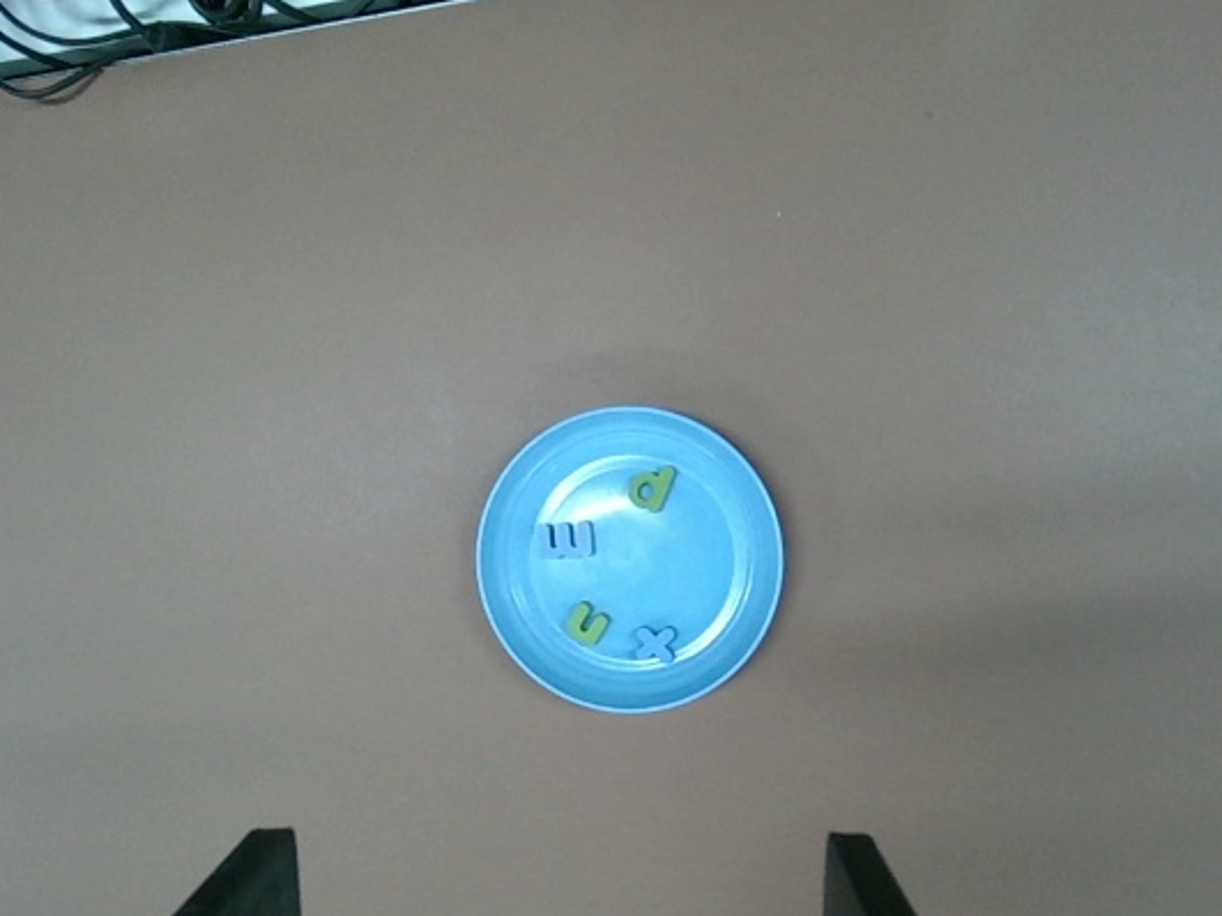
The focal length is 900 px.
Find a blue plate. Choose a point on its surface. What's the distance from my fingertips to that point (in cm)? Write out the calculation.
Where the fingertips would meet: at (561, 883), depth ≈ 16.4 cm
Blue plate: at (627, 537), depth ≈ 59.9 cm
Forward = object depth − fingertip depth = 59.9 − 16.4 = 43.5 cm
Right of the fingertips ≈ 1.7 cm
Down from the fingertips ≈ -6.8 cm
Straight-line distance = √(forward² + right² + down²) = √(43.5² + 1.7² + (-6.8)²) = 44.1 cm
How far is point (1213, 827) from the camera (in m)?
0.576
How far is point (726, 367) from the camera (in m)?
0.589
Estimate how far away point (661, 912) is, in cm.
62.3
